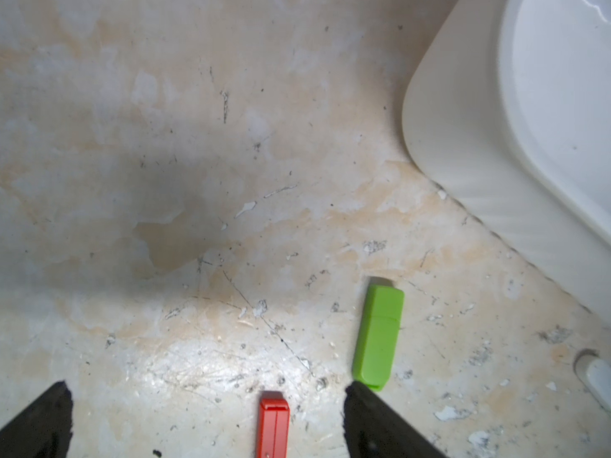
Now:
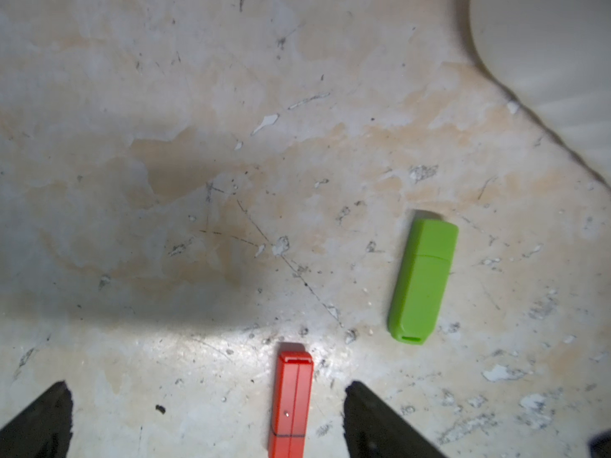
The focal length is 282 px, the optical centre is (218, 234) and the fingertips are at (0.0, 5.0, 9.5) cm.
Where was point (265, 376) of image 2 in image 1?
[249, 421]
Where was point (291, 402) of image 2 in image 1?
[271, 445]
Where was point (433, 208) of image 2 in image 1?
[385, 275]
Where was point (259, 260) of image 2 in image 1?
[242, 320]
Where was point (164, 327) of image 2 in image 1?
[161, 380]
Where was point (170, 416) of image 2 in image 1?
out of view
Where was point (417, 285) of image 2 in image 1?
[373, 341]
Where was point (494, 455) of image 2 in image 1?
out of view
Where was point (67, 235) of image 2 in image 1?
[79, 301]
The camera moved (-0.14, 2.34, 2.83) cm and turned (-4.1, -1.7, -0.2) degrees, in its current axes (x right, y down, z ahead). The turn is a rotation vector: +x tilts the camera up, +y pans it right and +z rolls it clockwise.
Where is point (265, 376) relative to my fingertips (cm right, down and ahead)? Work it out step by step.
Same point in image 1: (249, 421)
Lens distortion: small, but non-square pixels can throw off triangulation
Depth ≈ 14.5 cm
Right of the camera ≈ 2.4 cm
Down from the camera ≈ 6.8 cm
Offset = (right, down, depth) − fingertips = (2.4, 6.8, 14.5) − (0.0, 5.0, 9.5) = (2.4, 1.8, 5.0) cm
Between the fingers? no
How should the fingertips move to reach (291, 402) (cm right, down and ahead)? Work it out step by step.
Same point in image 1: (271, 445)
Lens distortion: small, but non-square pixels can throw off triangulation
Depth ≈ 14.1 cm
Right of the camera ≈ 3.6 cm
Down from the camera ≈ 7.9 cm
Offset = (right, down, depth) − fingertips = (3.6, 7.9, 14.1) − (0.0, 5.0, 9.5) = (3.6, 2.9, 4.6) cm
Between the fingers? no
